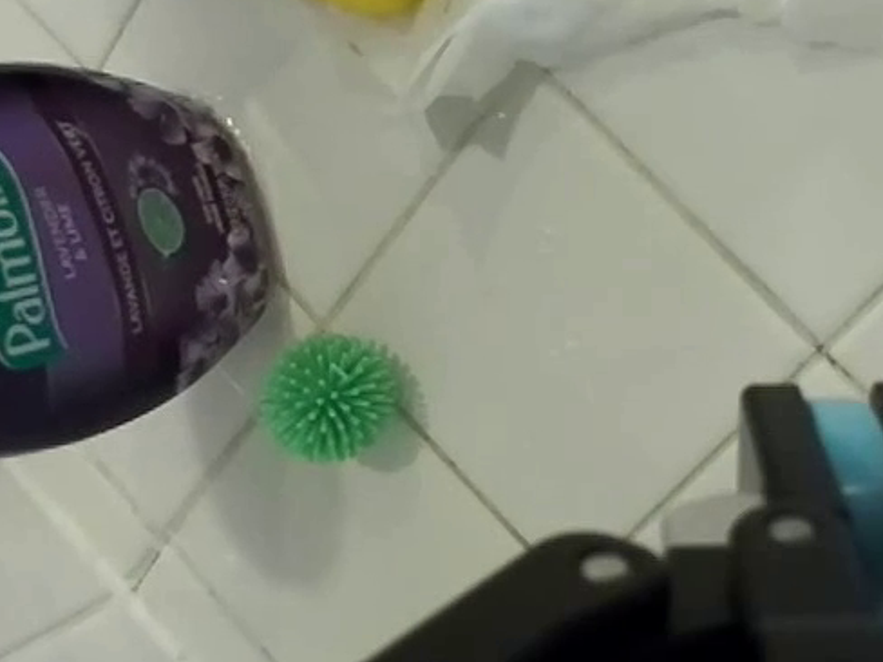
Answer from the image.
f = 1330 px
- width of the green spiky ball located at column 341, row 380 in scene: 4.1 centimetres.
